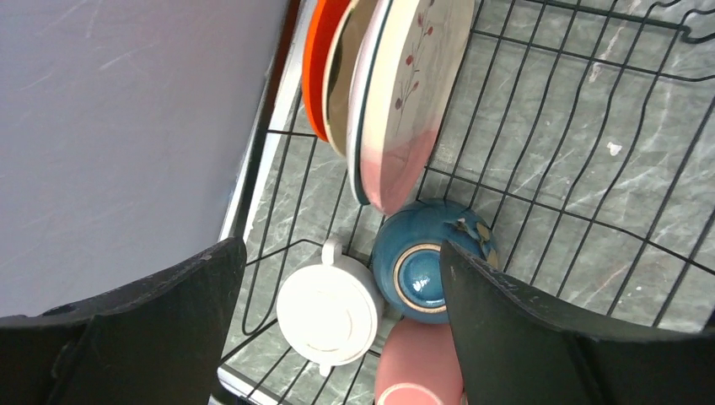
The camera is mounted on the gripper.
Q1. Based on this photo, what's the distance between point column 236, row 261 and the orange-red plate at column 316, row 59 (inches)? No need to be exact.
A1. As the crow flies, point column 236, row 261 to the orange-red plate at column 316, row 59 is 7 in.

Q2. So how much further back is point column 576, row 267 than the orange-red plate at column 316, row 59, then (inches)? No need to be exact.
A2. Depth-wise, point column 576, row 267 exceeds the orange-red plate at column 316, row 59 by 4 in.

Q3. Measure the straight-line distance from the larger plate at column 409, row 80 to point column 576, row 267. [inches] No need to be exact.
A3. The 3D distance between the larger plate at column 409, row 80 and point column 576, row 267 comes to 11 in.

Q4. closer to camera: point column 115, row 314 or the larger plate at column 409, row 80?
A4. Between point column 115, row 314 and the larger plate at column 409, row 80, the lens is nearest to point column 115, row 314.

Q5. Find the depth of point column 513, row 101. [inches] No need to be exact.
A5. Measured from the camera, point column 513, row 101 is 14 in away.

Q6. I need to know which is nearer the camera, point column 18, row 102 or point column 372, row 76.
A6. When point column 18, row 102 and point column 372, row 76 are compared by distance to the camera, the closer is point column 372, row 76.

Q7. How far back from the lens is point column 236, row 261 (inches)? No need to be exact.
A7. Along the camera's viewing axis, point column 236, row 261 is 5 in out.

Q8. How much distance lies between point column 18, row 102 and point column 513, row 101, point to point (inches)? No need to be exact.
A8. A string stretched from point column 18, row 102 to point column 513, row 101 would measure 15 in.

